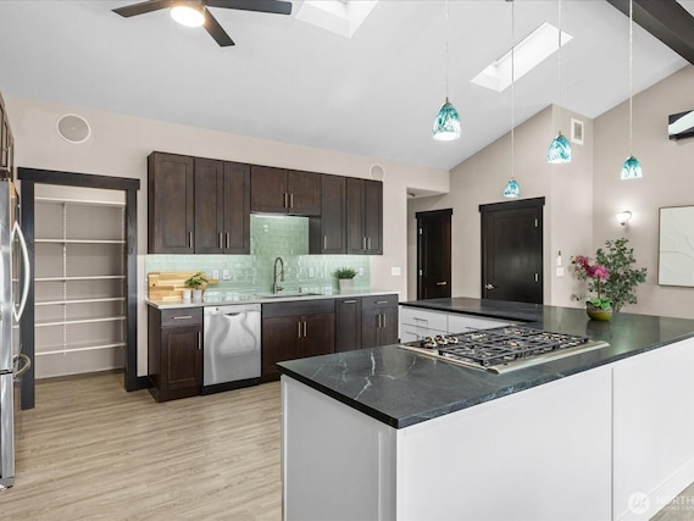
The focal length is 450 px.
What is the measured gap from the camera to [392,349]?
215 cm

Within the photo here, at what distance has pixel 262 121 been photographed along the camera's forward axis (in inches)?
192

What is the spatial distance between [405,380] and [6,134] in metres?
3.23

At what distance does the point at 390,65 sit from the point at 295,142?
1559 millimetres

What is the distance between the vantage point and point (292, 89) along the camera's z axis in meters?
4.45

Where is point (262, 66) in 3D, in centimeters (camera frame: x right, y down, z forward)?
(-76, -176, 405)

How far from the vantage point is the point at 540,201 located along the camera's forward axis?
587 centimetres

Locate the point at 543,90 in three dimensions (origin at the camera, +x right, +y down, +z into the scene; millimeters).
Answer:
(2389, -2062, 5397)

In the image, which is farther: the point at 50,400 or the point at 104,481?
the point at 50,400

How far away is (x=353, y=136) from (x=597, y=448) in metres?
4.37

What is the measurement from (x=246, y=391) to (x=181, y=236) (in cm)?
167

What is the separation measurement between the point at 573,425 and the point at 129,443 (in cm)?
293

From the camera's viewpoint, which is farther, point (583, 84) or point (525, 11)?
point (583, 84)

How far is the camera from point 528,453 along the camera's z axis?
1.73m

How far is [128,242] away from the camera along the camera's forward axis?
14.4 feet

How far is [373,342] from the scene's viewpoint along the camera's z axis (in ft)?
18.0

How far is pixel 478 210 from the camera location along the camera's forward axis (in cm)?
663

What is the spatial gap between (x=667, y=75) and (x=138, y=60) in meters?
6.17

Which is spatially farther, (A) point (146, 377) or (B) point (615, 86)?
(B) point (615, 86)

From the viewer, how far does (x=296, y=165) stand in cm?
548

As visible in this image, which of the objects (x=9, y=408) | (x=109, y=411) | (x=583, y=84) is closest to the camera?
(x=9, y=408)

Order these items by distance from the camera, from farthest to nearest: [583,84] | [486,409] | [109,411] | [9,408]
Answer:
1. [583,84]
2. [109,411]
3. [9,408]
4. [486,409]

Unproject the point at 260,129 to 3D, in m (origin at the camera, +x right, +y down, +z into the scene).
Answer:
(-0.97, -1.47, 5.02)
